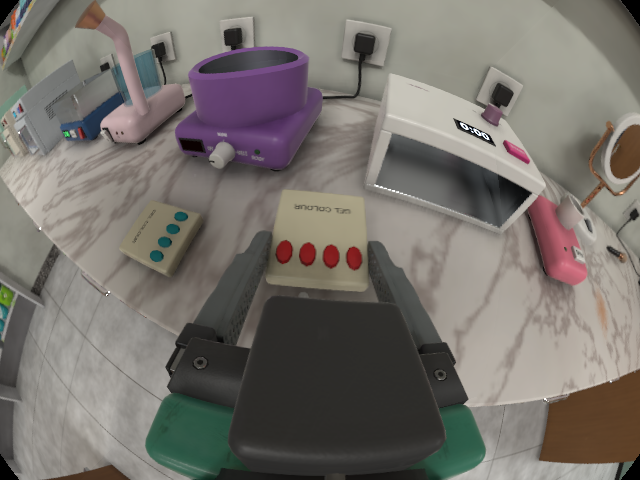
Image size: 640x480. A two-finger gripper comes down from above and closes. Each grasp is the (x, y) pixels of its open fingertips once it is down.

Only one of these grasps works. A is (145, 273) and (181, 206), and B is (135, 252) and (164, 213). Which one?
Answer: A

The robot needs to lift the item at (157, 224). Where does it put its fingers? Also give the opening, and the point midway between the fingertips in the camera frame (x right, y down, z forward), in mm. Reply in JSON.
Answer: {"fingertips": [[141, 273], [180, 205]], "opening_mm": 87, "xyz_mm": [-166, -3, 202]}

